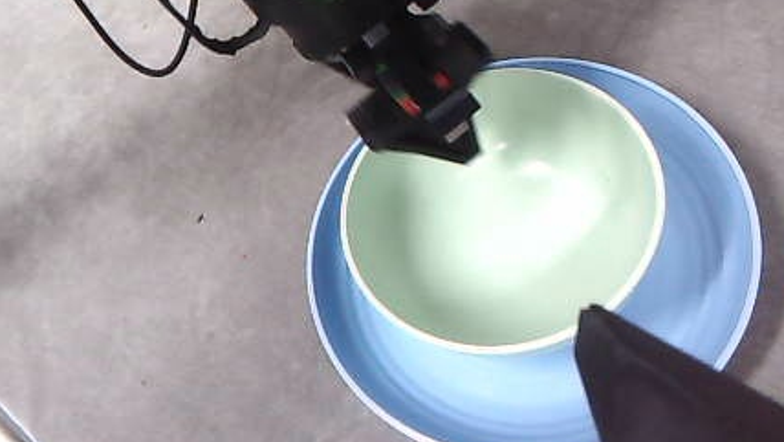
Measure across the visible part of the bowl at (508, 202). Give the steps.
Real size ~ 13.4 cm
Opposite edges: (375, 305), (641, 129)
Size in the image = sqrt((641 - 375)**2 + (305 - 129)**2) = 319 px
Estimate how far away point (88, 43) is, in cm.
61.5
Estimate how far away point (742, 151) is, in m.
0.38
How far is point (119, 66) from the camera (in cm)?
58.4
